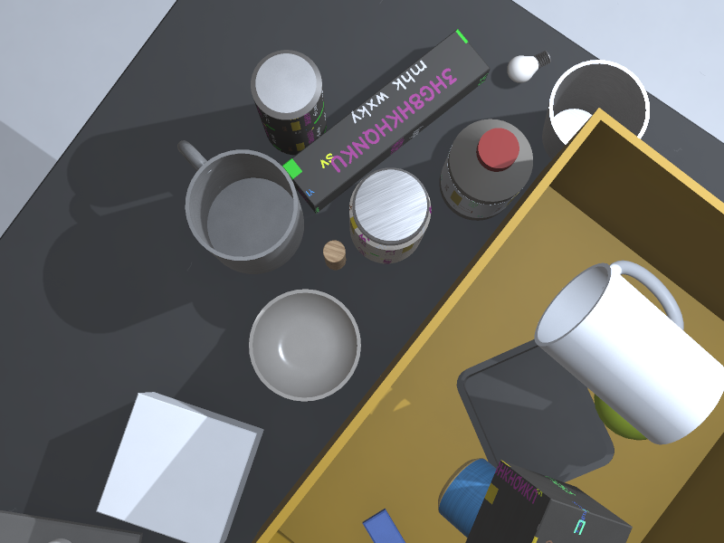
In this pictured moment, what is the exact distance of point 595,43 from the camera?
1643 mm

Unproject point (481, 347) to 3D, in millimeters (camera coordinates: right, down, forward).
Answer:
(100, 64, 899)

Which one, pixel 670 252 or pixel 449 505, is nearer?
pixel 449 505

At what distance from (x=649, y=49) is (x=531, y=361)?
0.957 metres

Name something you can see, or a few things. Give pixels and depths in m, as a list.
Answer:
- mug [632, 350]: 0.685 m
- cylinder [334, 254]: 0.848 m

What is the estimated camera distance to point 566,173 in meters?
0.847

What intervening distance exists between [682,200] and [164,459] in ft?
1.410

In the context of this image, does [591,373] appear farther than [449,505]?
No

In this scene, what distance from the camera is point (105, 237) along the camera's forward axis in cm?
90.9

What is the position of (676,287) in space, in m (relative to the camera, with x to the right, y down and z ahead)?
(0.267, 0.013, 0.905)

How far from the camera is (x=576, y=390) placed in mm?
824

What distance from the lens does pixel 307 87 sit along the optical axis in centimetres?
78.6

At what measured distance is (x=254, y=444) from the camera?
846mm

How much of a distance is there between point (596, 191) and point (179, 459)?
1.265ft

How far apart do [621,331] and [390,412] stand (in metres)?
0.266

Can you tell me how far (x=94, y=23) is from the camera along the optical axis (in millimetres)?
1641

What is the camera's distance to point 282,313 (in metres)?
0.892

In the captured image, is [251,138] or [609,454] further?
[251,138]
